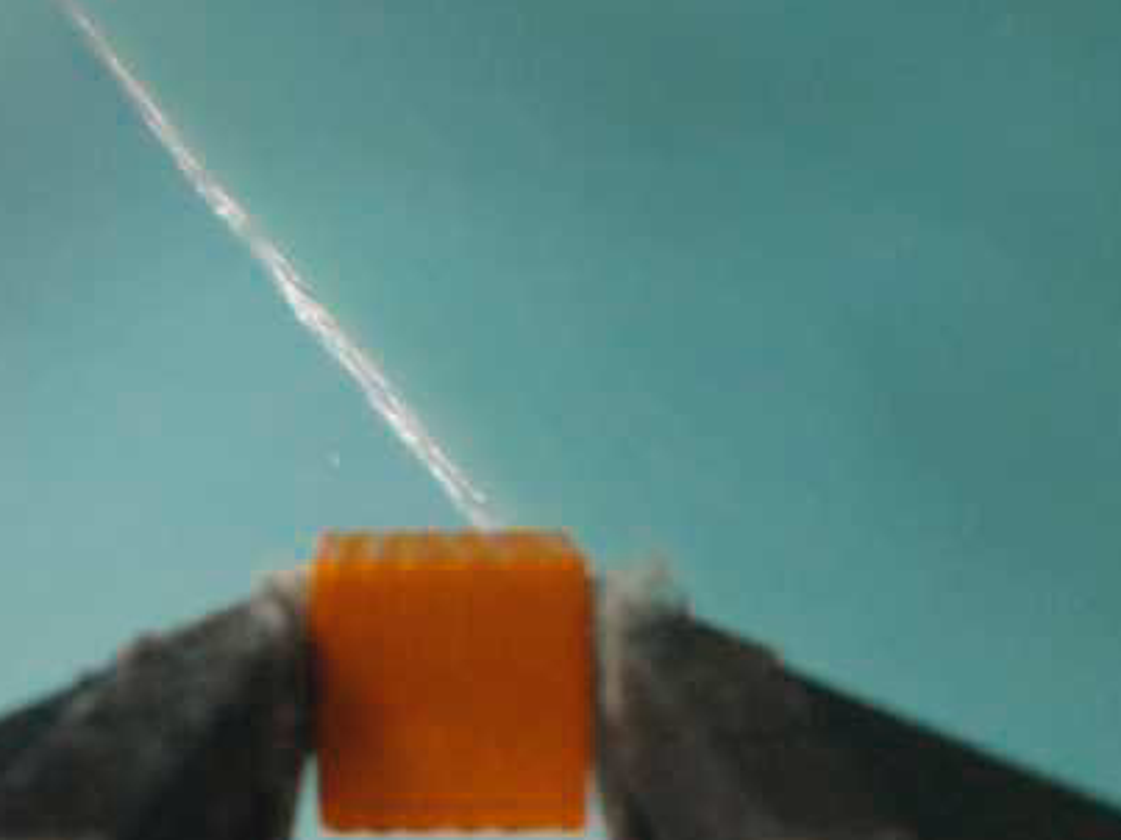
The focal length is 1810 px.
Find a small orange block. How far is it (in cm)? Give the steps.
Pixel: (446, 682)
Endpoints: (449, 534), (455, 831)
Size in pixels = √((455 - 449)² + (831 - 534)²) = 297 px
Real size ≈ 2.5 cm
Depth = focal length · real size / size in pixels = 1810 · 2.5 / 297 = 15.2 cm
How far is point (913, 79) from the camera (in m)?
0.374
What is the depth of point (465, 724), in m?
0.152
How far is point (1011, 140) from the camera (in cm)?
37.3
